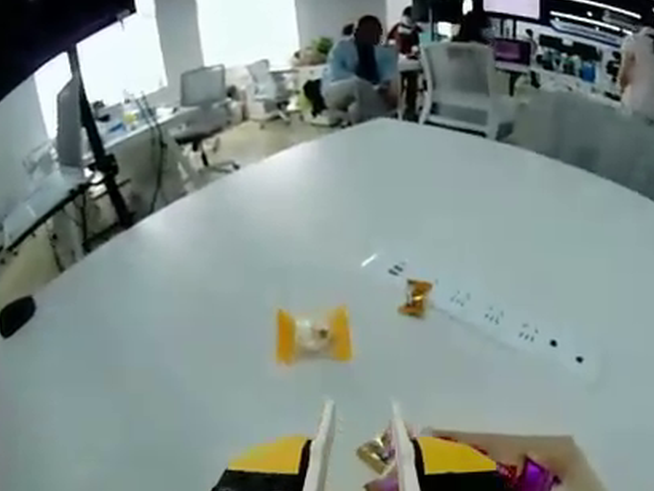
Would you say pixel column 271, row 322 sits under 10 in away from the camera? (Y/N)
N

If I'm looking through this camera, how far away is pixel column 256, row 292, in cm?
39.1 cm

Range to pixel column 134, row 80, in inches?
135.1 in

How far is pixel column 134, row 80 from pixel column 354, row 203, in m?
4.361 m

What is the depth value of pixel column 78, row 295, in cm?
44.0 cm

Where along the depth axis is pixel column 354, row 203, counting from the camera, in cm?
54.7 cm

